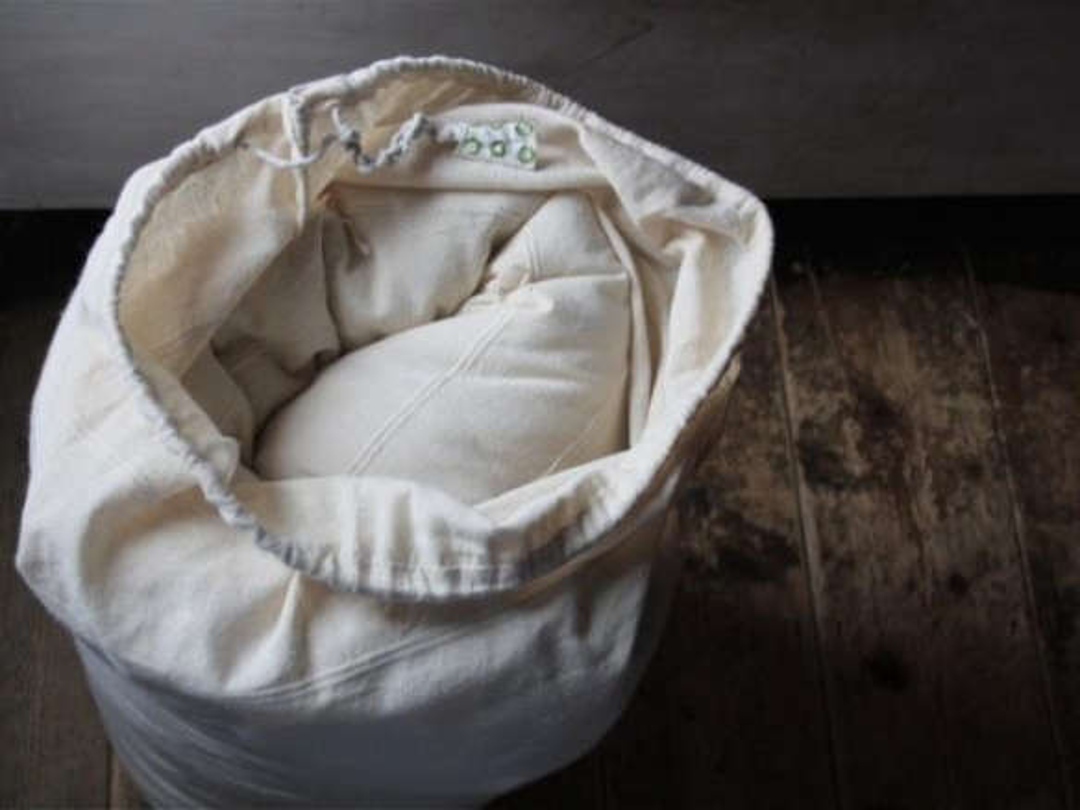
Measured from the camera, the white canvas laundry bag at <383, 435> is 4 ft away.
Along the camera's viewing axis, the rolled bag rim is 4 ft out.
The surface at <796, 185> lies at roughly 5 ft from the camera.
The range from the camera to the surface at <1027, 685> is 5 ft.
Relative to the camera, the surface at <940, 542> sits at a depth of 5 ft.
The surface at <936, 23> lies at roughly 5 ft from the camera.
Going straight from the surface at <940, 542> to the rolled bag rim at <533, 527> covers 2 ft.
